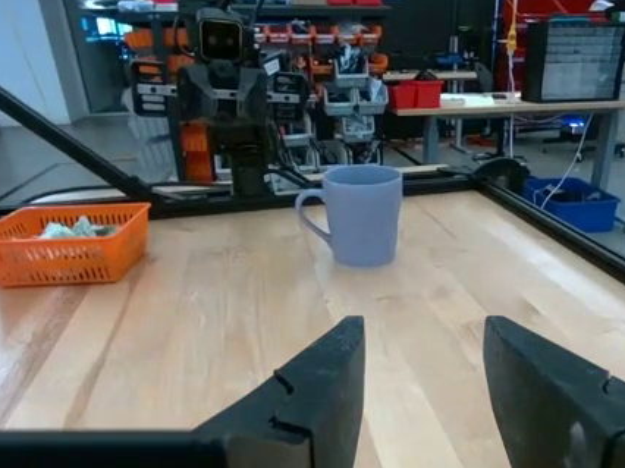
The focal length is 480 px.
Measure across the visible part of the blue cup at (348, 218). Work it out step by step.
Physical size ≈ 11.3 cm
Edge pixels: (348, 166), (348, 264)
Size in pixels = 264 − 166 = 98 px
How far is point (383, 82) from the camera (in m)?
2.319
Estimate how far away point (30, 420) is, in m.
0.320
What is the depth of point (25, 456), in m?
0.035
